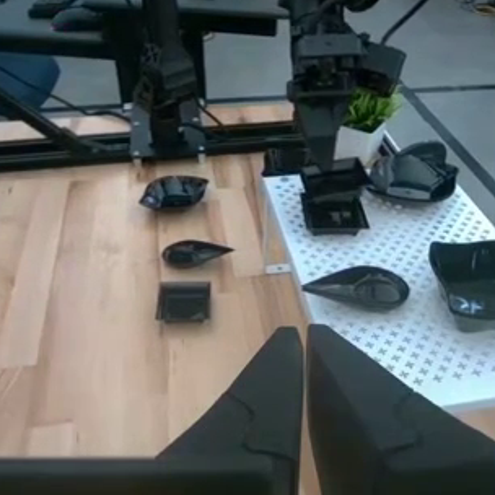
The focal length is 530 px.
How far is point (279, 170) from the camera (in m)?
0.840
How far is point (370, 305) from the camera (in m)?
0.439
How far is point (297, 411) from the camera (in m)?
0.068
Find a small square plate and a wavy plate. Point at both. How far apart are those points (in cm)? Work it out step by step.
Small square plate: pixel (332, 205), depth ~ 54.8 cm
Wavy plate: pixel (414, 168), depth ~ 56.4 cm
Offset across the image ~ 9.9 cm
Depth offset = 56.4 - 54.8 = 1.6 cm
Straight-line distance = sqrt(offset across the image**2 + depth offset**2) = sqrt(9.9**2 + 1.6**2) = 10.0 cm
